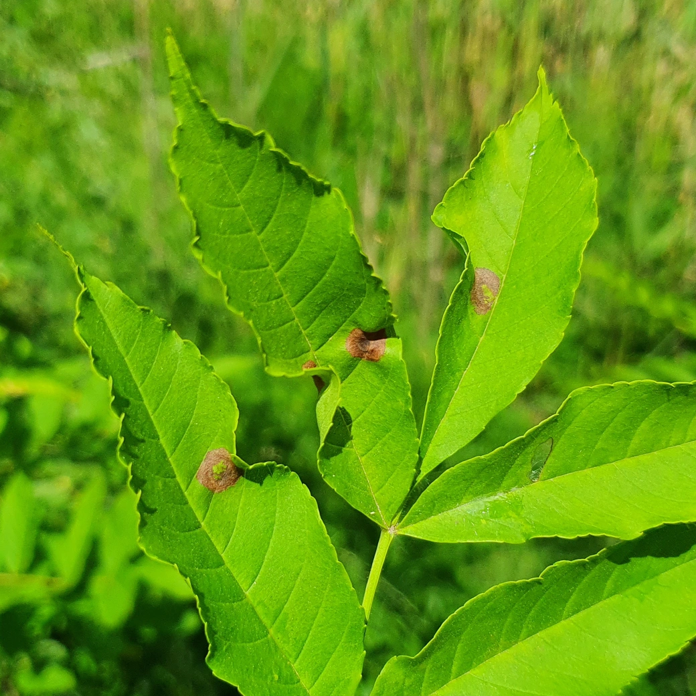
Operator: Estimate how far from the lens the spot at 484,660 is. In mm, please.
Robot: 162 mm.
Operator: Report the depth value at the green leaflet located at 298,290. In mm, please.
Robot: 160 mm.
Operator: Has the plant stem located at 377,568 got more than 200 mm of space between it and the camera? Write 1 for yes and 0 for no.
Robot: 0
Operator: From this vantage point, how far off is the leaf midrib located at 201,520 in mm?
Robot: 157 mm.
